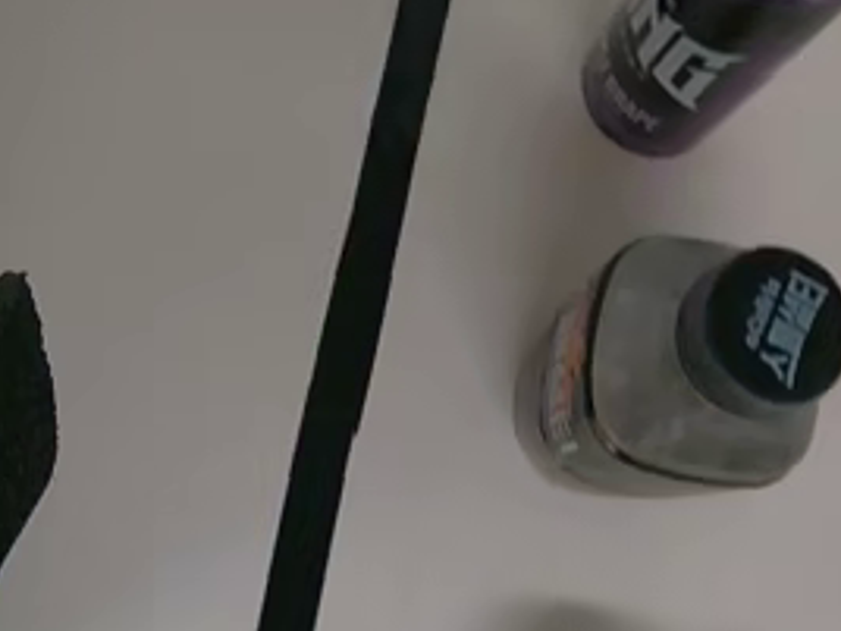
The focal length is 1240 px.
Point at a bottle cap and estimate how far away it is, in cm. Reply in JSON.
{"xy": [776, 321], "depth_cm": 29.4}
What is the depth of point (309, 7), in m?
0.463
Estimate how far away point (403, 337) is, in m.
0.437
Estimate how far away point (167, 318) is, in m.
0.420
